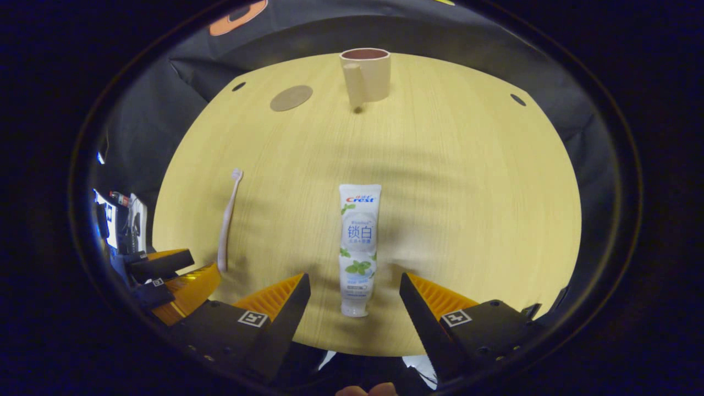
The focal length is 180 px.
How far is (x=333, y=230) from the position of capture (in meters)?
0.19

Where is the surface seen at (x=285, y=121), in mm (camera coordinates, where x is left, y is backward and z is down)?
(101, -240, -168)

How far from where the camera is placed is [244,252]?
7.83 inches

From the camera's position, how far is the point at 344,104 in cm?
23.5

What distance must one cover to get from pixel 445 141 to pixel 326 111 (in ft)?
0.59

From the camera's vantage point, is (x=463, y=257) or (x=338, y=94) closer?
(x=463, y=257)

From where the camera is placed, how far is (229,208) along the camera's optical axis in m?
0.21

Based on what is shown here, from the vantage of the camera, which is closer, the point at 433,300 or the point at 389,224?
the point at 433,300

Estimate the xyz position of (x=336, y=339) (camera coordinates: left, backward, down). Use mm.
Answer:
(15, -163, 164)

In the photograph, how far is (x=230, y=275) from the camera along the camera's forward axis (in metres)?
0.20

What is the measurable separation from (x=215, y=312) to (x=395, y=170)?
21.7 centimetres

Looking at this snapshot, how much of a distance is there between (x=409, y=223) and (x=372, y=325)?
134 millimetres

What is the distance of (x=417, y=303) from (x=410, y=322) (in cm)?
8.9

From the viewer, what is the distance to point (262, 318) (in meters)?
0.07

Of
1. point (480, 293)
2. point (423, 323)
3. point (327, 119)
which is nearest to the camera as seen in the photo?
point (423, 323)

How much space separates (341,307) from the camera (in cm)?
16.9

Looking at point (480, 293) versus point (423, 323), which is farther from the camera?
point (480, 293)

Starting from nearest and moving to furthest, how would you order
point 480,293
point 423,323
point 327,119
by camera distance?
point 423,323
point 480,293
point 327,119

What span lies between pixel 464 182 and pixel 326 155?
0.567ft

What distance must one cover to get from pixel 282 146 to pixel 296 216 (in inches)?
4.71

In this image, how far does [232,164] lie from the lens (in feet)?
0.77

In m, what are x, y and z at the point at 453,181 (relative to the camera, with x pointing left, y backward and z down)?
(-0.122, -0.184, -0.045)

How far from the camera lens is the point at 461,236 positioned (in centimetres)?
17.1
